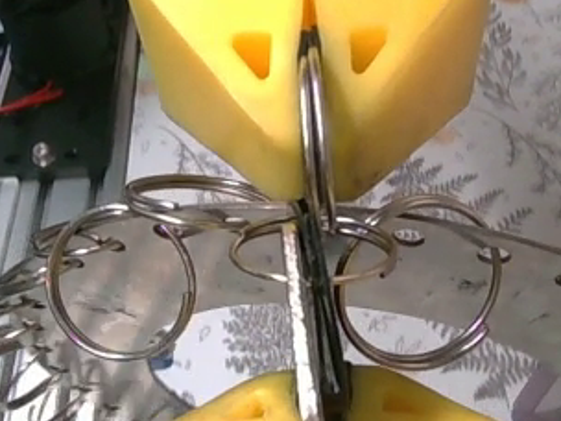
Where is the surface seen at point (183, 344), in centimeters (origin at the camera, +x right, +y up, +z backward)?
(-4.7, -6.5, -36.8)

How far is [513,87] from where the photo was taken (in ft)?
1.52

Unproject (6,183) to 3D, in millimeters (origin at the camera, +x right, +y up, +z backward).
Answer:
(-161, 17, -431)

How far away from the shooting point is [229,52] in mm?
86

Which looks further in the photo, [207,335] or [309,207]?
[207,335]

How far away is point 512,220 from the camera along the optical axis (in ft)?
1.32

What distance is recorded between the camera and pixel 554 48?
48.6cm

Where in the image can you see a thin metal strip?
[307, 322]

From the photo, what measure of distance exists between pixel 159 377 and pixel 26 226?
125 mm

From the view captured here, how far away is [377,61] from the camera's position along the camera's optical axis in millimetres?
85

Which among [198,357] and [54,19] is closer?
[198,357]

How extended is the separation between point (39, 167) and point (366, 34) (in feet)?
1.23

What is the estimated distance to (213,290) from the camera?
5.30 inches

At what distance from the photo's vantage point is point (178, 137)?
1.472ft

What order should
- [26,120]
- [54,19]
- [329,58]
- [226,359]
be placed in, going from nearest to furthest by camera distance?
[329,58], [226,359], [54,19], [26,120]

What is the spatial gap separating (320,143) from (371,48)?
0.048 feet

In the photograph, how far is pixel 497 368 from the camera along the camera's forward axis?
1.159 ft
